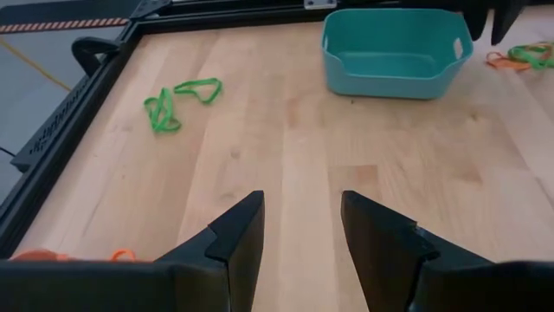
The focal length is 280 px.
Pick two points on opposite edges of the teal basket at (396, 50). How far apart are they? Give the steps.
Actual size ≈ 14.8 cm
Edges: (323, 53), (471, 53)
Size in pixels = 471 - 323 = 148 px
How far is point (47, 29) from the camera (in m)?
2.373
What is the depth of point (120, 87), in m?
0.397
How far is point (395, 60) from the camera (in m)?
0.370
